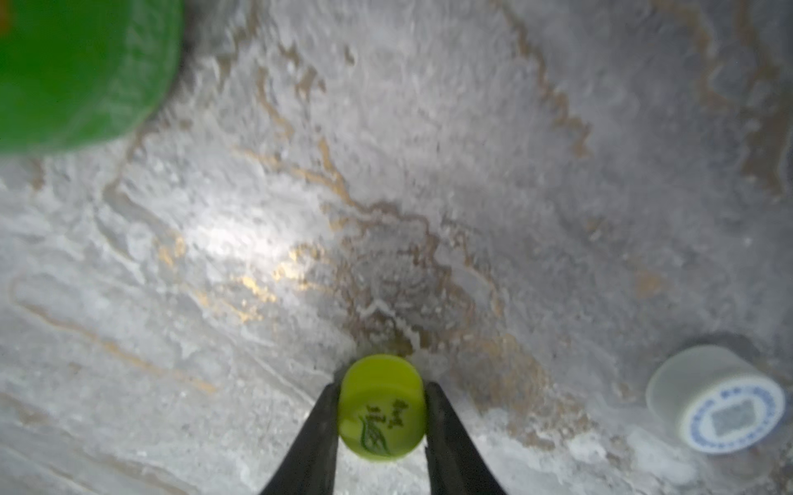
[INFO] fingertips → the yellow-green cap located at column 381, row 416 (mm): 15
